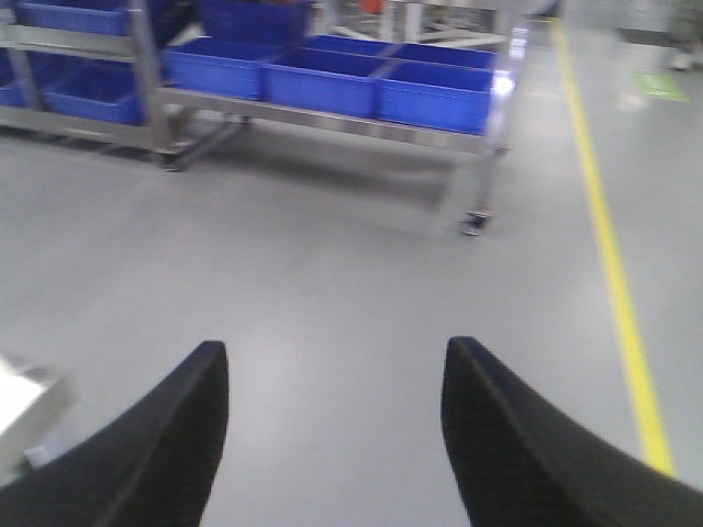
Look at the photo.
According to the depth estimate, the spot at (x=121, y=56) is 2.35 m from the camera.
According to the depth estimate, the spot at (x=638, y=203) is 2.46 m from the camera.
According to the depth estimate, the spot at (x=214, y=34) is 2.62 m from the camera.
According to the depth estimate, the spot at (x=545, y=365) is 1.56 m from the camera.
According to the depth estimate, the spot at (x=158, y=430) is 0.08 m from the camera.
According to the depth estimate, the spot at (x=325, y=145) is 2.92 m from the camera.
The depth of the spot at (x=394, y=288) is 1.85 m.
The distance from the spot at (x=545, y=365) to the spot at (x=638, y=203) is 1.29 m.
